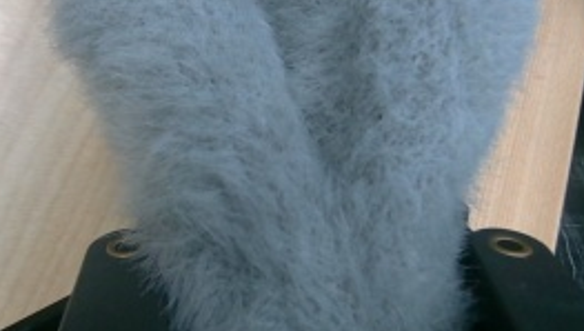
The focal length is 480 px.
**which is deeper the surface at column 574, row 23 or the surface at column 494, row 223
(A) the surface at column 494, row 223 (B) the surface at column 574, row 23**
(B) the surface at column 574, row 23

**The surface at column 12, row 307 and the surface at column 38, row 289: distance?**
0.8 cm

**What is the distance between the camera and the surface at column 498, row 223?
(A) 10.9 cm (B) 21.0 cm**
(B) 21.0 cm

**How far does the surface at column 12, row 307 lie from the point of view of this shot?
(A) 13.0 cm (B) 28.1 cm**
(A) 13.0 cm

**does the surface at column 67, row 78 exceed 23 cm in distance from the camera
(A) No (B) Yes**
(A) No

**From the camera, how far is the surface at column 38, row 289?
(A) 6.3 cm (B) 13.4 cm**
(B) 13.4 cm

